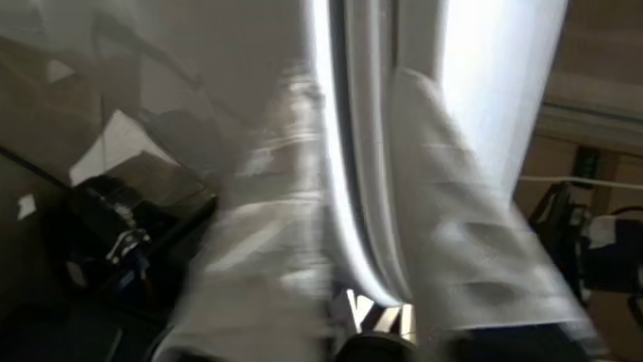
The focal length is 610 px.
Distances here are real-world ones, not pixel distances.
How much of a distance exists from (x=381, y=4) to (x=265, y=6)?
1.50 inches

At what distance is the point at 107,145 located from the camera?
71.0 cm

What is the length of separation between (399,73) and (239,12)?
0.06 metres

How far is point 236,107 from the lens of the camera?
0.810 ft

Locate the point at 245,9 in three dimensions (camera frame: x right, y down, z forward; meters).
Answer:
(-0.026, -0.059, 0.206)

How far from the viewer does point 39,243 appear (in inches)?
25.23

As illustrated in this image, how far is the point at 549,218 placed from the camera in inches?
29.34

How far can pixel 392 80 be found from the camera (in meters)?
0.19

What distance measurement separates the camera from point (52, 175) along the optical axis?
25.45 inches

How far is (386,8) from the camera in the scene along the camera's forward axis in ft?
0.59

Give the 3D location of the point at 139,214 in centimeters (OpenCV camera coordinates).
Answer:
(-16.0, 2.9, 53.4)

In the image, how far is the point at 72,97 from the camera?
2.125 feet

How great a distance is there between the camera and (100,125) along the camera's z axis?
696mm

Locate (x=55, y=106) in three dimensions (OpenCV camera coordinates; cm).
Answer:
(-28.1, -7.9, 62.9)
